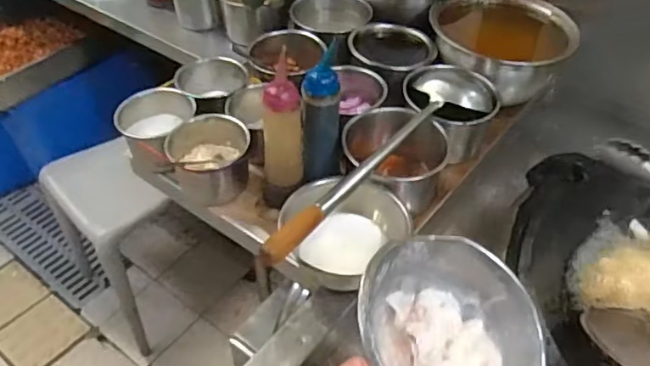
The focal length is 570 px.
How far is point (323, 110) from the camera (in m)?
0.79
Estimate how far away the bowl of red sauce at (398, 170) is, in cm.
87.0
